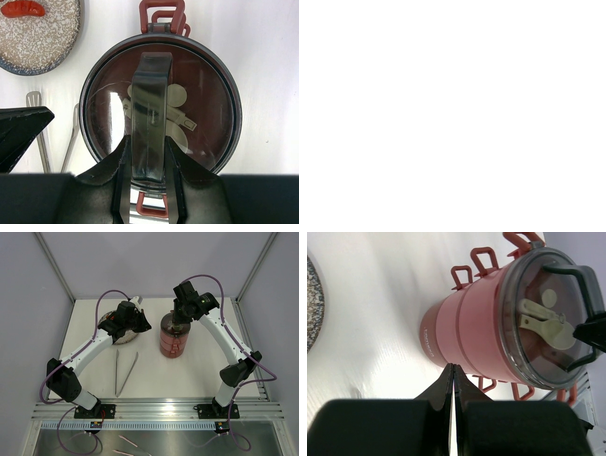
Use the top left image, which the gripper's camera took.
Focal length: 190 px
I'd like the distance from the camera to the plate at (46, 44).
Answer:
Roughly 16.6 inches
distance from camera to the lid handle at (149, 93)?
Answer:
Roughly 4.9 inches
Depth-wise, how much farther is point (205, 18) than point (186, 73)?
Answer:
Roughly 7.9 inches
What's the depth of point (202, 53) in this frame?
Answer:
Roughly 5.9 inches
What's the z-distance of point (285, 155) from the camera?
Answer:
Roughly 15.3 inches
